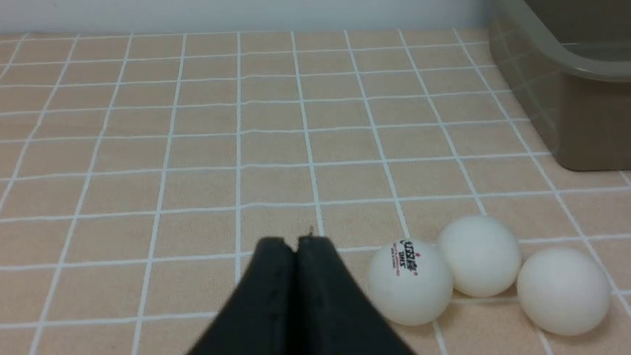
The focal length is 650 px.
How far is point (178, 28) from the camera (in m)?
0.588
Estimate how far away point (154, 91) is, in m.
0.494
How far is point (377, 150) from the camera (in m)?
0.426
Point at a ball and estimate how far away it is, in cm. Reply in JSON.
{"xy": [562, 286], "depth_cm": 28.5}
